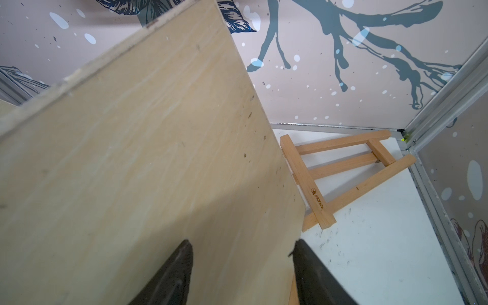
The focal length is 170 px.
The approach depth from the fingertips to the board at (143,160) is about 1.0 cm.
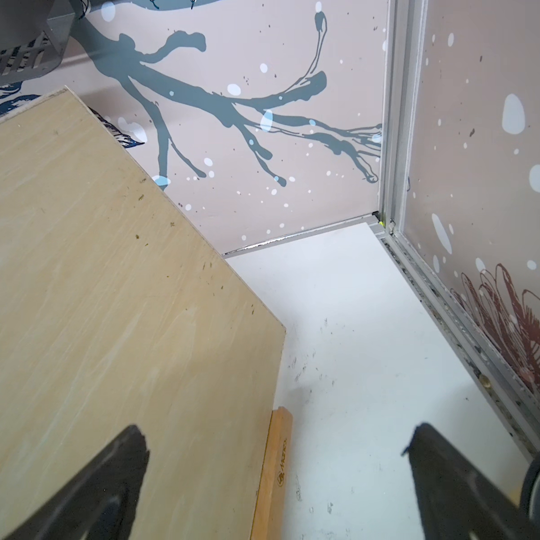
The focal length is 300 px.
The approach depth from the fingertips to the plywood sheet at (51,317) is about 7.7 cm.
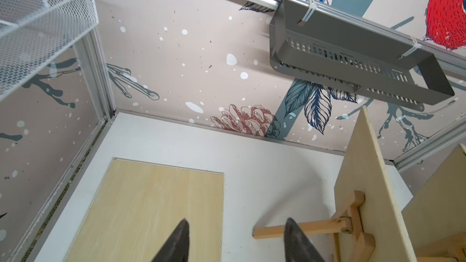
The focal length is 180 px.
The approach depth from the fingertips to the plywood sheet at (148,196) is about 26.5 cm.
